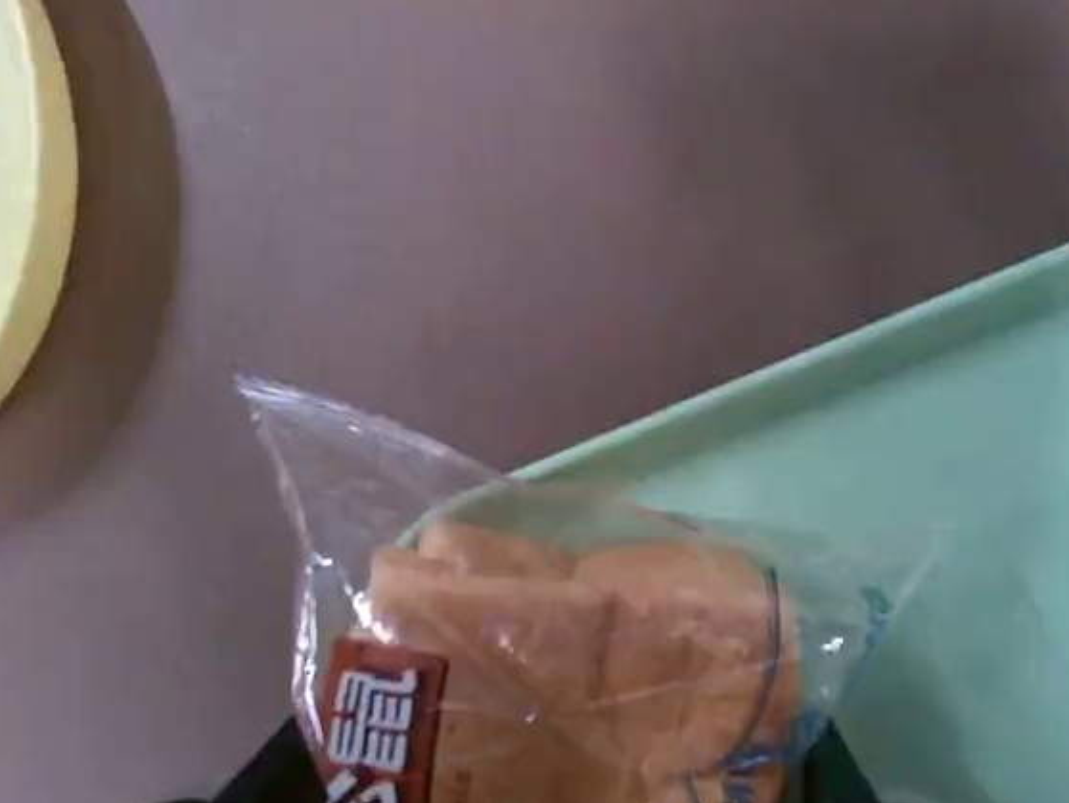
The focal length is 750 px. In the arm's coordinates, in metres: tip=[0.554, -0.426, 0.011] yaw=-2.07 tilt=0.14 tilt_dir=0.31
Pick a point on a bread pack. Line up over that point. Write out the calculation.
Bread pack: at (568, 711)
Spot straight below the gripper: (569, 711)
Offset right in the picture ≈ 0.007 m
Offset up in the picture ≈ 0.014 m
Picture right, in the arm's axes = (cos(yaw), sin(yaw)) = (cos(-2.07), sin(-2.07)) = (-0.479, -0.878)
Picture up, in the arm's axes = (-sin(yaw), cos(yaw)) = (0.878, -0.479)
Move = offset right × picture right + offset up × picture up = 0.007 × (-0.479, -0.878) + 0.014 × (0.878, -0.479) = (0.009, -0.013) m
Target = tip + move = (0.554, -0.426) + (0.009, -0.013) = (0.563, -0.439) m
Length of the move = √(0.009² + (-0.013)²) = 0.016 m
Already lined up (within 0.02 m)? 0.016 < 0.02, so yes
